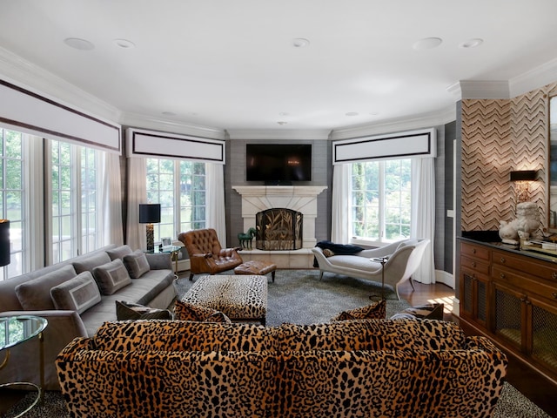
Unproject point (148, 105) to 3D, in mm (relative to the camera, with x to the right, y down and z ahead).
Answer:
(-1853, -1469, 4668)

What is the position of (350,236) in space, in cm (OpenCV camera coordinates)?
(141, 54, 643)

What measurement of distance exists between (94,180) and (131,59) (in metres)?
2.24

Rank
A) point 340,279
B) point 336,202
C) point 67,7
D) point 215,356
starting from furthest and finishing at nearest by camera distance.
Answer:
point 336,202 > point 340,279 > point 67,7 > point 215,356

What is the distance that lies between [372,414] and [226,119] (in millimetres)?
4967

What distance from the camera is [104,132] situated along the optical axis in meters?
4.48

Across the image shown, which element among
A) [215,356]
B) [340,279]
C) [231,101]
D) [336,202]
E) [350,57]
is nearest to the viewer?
[215,356]

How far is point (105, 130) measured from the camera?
453cm

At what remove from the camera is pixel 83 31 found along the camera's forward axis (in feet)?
8.20

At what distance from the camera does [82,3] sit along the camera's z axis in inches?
83.7

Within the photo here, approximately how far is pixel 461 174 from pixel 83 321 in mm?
3963

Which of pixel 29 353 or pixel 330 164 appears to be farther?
pixel 330 164

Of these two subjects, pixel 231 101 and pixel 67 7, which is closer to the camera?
pixel 67 7

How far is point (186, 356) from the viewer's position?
1.28 metres

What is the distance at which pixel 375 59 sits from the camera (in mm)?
3041

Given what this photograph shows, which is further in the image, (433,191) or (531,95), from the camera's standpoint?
(433,191)

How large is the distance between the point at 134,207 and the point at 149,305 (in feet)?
7.26

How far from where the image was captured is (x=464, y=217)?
12.0 feet

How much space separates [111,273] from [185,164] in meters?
3.12

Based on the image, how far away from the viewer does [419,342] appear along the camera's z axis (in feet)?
4.43

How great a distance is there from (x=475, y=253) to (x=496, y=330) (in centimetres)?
74

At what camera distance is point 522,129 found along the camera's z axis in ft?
11.3

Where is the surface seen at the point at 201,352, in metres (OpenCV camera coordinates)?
(-0.31, 0.57, 1.31)
